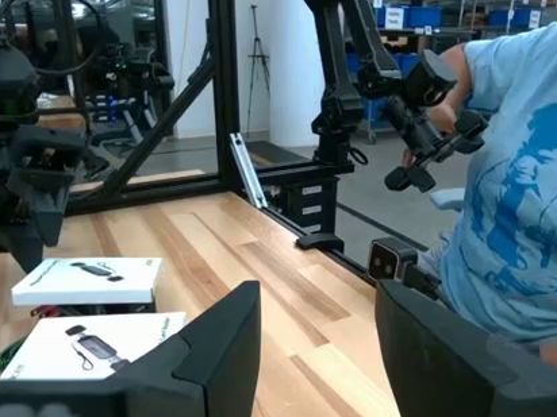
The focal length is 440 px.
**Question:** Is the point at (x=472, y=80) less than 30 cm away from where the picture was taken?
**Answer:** no

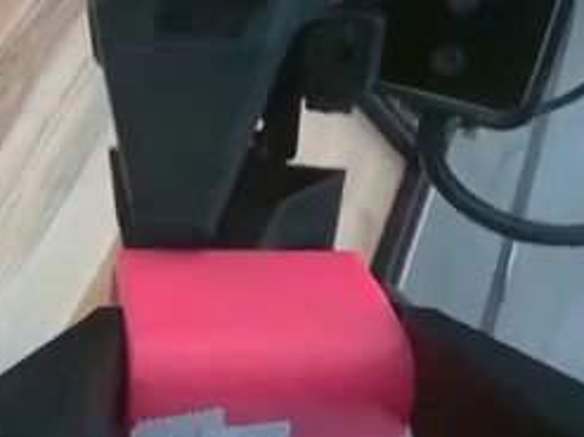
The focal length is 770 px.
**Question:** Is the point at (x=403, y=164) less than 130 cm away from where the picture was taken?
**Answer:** yes

